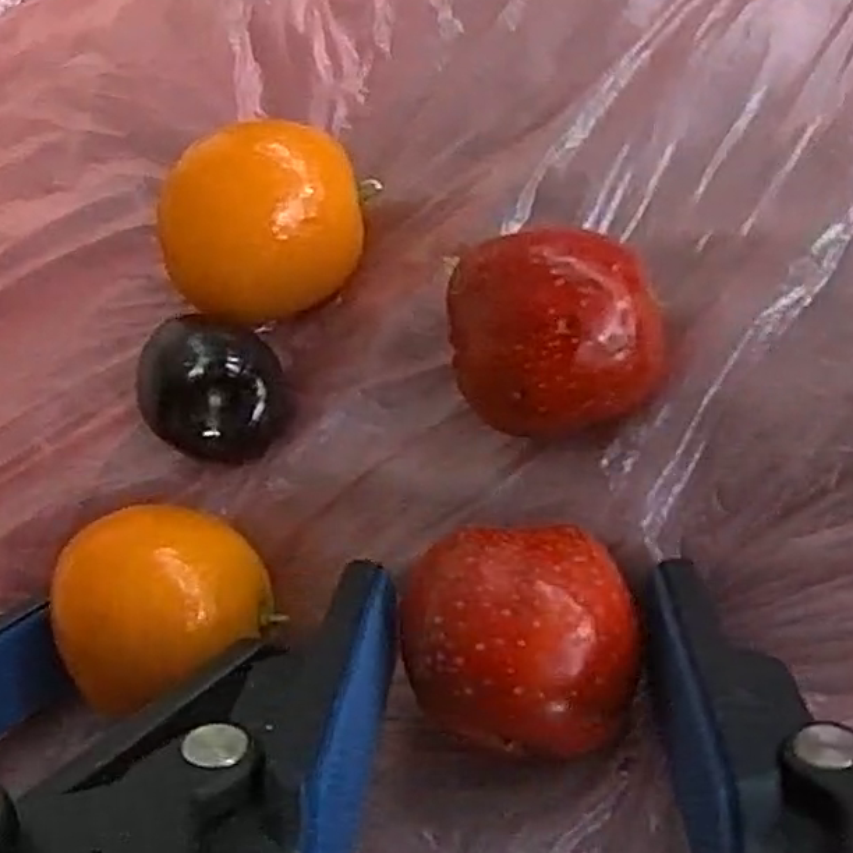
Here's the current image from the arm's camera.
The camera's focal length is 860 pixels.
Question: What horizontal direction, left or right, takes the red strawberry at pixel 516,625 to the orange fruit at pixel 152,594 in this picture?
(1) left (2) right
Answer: 1

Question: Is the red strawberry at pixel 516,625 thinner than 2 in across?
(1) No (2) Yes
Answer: 2

